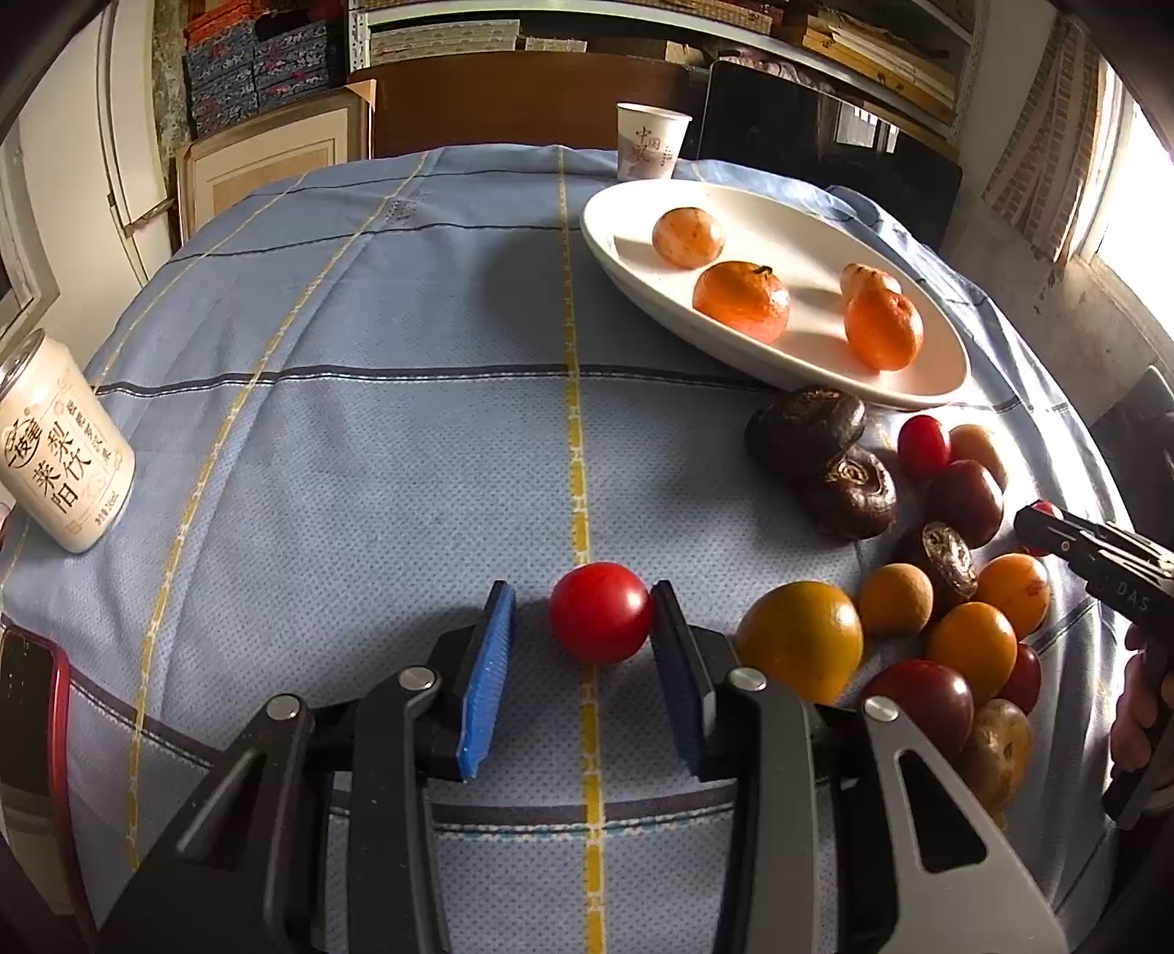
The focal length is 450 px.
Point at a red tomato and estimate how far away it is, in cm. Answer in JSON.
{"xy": [601, 610], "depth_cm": 10.5}
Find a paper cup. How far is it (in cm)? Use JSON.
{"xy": [650, 130], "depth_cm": 31.8}
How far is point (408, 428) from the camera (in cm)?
16.4
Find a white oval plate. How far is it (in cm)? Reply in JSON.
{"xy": [808, 253], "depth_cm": 29.5}
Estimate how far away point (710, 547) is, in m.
0.146
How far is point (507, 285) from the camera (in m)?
0.228
